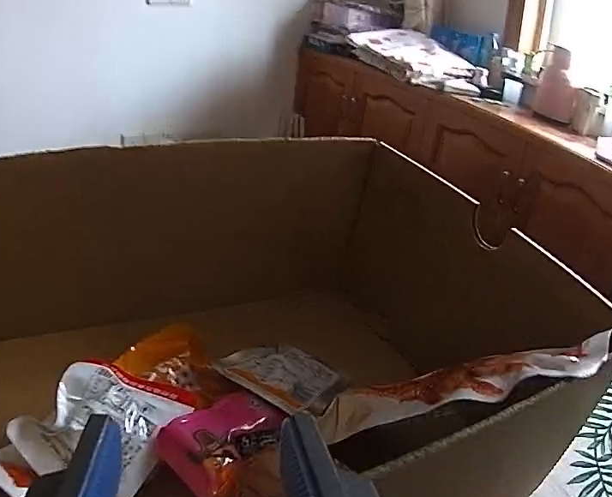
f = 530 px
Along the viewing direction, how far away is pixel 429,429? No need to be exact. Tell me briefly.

22 centimeters or so.

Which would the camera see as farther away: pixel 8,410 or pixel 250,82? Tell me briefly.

The farther one is pixel 250,82.

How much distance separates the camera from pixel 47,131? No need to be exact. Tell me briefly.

Looks like 173 centimeters.

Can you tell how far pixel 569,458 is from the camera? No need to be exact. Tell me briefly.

29 centimeters or so.

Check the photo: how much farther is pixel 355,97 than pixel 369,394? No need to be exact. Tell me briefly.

Depth difference is 165 centimeters.

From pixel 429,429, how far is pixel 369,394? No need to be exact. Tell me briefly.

approx 5 centimeters

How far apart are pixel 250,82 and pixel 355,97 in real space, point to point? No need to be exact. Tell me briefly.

~47 centimeters

